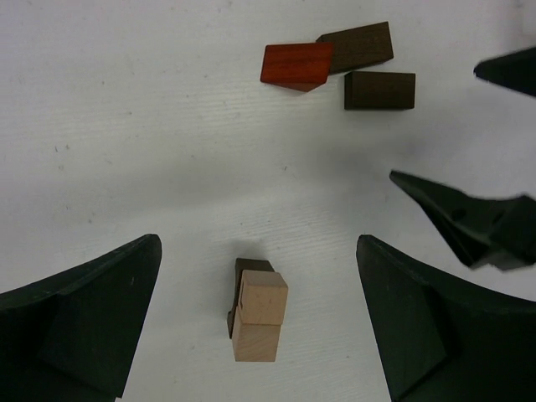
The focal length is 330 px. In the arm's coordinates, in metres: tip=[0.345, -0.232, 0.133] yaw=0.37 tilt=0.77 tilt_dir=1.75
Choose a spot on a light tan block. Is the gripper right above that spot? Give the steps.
Light tan block: at (261, 306)
Spot straight below the gripper: (233, 218)
Error right in the picture ~ 0.016 m
Error up in the picture ~ -0.056 m
Picture right, in the arm's axes = (cos(yaw), sin(yaw)) = (cos(0.37), sin(0.37)) = (0.932, 0.362)
Picture up, in the arm's axes = (-sin(yaw), cos(yaw)) = (-0.362, 0.932)
Move = error right * picture right + error up * picture up = 0.016 * (0.932, 0.362) + (-0.056) * (-0.362, 0.932) = (0.035, -0.046) m
New position = tip + move = (0.345, -0.232) + (0.035, -0.046) = (0.380, -0.278) m
Distance to move = sqrt(0.035**2 + (-0.046)**2) = 0.058 m
Lined up (within 0.02 m)? 0.058 >= 0.02, so no
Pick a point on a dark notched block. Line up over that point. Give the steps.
Dark notched block: at (369, 90)
Spot straight below the gripper: (233, 218)
Error right in the picture ~ 0.113 m
Error up in the picture ~ 0.108 m
Picture right, in the arm's axes = (cos(yaw), sin(yaw)) = (cos(0.37), sin(0.37)) = (0.932, 0.362)
Picture up, in the arm's axes = (-sin(yaw), cos(yaw)) = (-0.362, 0.932)
Move = error right * picture right + error up * picture up = 0.113 * (0.932, 0.362) + 0.108 * (-0.362, 0.932) = (0.066, 0.142) m
New position = tip + move = (0.345, -0.232) + (0.066, 0.142) = (0.411, -0.090) m
Distance to move = sqrt(0.066**2 + 0.142**2) = 0.157 m
Lined up before moving (within 0.02 m)? 0.157 >= 0.02, so no
